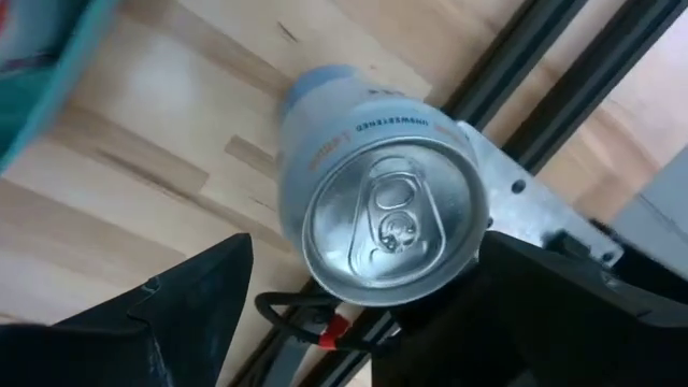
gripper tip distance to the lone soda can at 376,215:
14 mm
